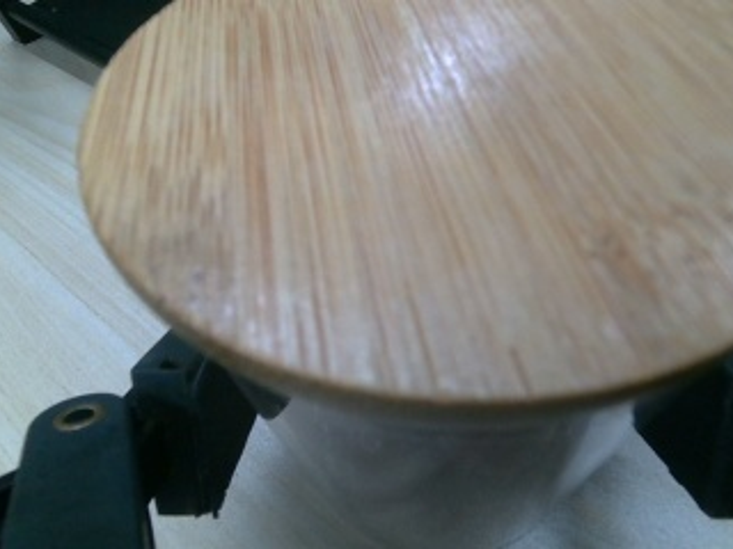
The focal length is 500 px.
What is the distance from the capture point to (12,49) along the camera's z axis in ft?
0.78

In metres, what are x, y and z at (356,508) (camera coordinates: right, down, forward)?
(-0.002, 0.037, 0.078)

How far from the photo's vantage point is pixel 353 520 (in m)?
0.09

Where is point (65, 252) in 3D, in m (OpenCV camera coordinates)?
(-0.093, -0.007, 0.158)

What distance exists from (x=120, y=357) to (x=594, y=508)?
11.9 centimetres

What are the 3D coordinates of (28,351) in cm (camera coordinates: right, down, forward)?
(-9.0, 2.1, 13.7)

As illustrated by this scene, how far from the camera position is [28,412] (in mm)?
126

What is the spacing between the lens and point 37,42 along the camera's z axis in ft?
0.79

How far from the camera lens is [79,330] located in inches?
5.50

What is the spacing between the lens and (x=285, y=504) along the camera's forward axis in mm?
107

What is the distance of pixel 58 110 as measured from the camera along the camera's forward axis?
20.5 centimetres

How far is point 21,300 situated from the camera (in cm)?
14.8

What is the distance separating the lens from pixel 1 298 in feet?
0.49

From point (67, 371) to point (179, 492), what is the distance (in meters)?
0.08
